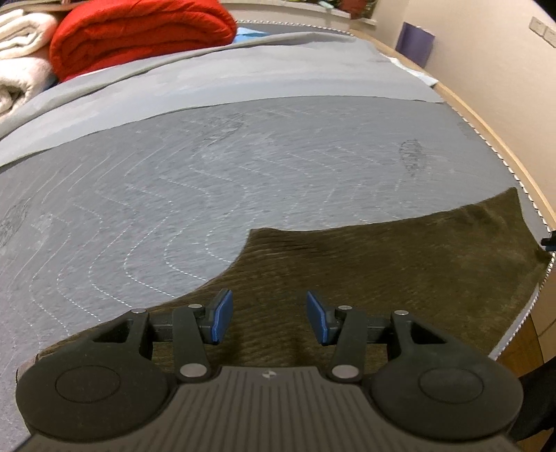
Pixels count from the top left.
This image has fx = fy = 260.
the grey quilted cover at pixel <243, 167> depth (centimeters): 39
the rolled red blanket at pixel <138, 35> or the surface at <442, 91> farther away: surface at <442, 91>
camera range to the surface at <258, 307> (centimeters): 25
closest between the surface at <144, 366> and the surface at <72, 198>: surface at <144, 366>
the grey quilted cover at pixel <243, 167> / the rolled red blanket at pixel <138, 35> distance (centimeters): 55
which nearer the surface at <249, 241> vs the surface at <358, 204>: surface at <249, 241>
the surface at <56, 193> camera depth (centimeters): 31
